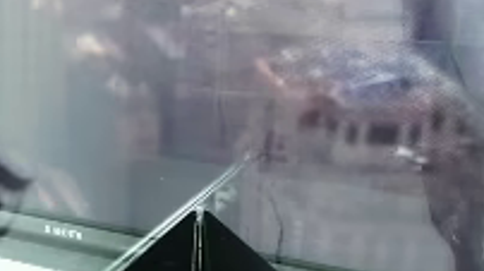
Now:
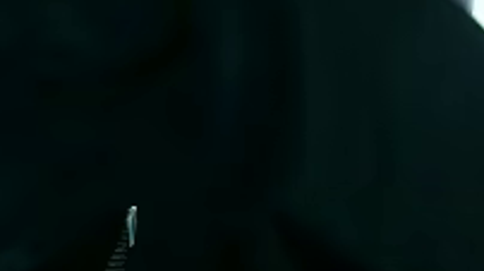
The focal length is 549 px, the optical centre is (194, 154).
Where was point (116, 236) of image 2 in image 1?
on the gripper
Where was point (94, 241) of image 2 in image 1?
on the gripper
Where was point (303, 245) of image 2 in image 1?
on the gripper
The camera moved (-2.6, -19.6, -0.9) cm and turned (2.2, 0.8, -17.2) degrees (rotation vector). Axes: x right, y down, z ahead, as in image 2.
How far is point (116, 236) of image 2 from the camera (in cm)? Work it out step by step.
Match in image 1: it moves with the camera, so can't triangulate
Depth by eye ≈ 17.3 cm
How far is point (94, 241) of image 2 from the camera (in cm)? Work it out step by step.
Match in image 1: it moves with the camera, so can't triangulate
Depth by eye ≈ 16.6 cm
